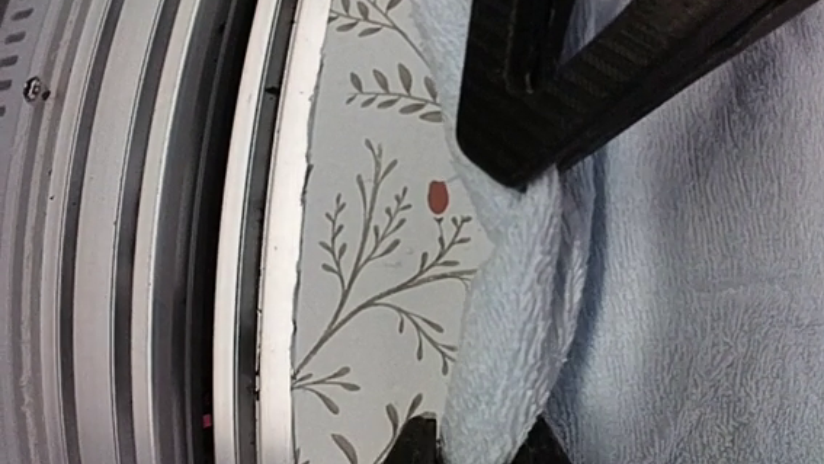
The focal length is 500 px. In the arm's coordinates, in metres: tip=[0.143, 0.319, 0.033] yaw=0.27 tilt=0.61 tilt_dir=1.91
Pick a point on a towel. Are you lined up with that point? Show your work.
Towel: pixel (702, 297)
Spot straight below the gripper: (474, 435)
Gap right in the picture ≈ 0.056 m
Gap up in the picture ≈ 0.026 m
Picture right, in the arm's axes = (cos(yaw), sin(yaw)) = (cos(0.27), sin(0.27)) = (0.964, 0.267)
Picture up, in the arm's axes = (-sin(yaw), cos(yaw)) = (-0.267, 0.964)
Move = gap right · picture right + gap up · picture up = 0.056 · (0.964, 0.267) + 0.026 · (-0.267, 0.964) = (0.047, 0.040) m
New position = tip + move = (0.143, 0.319) + (0.047, 0.040) = (0.190, 0.359) m
Length of the move = √(0.047² + 0.040²) = 0.062 m
Lined up (within 0.02 m)? 0.062 ≥ 0.02, so no
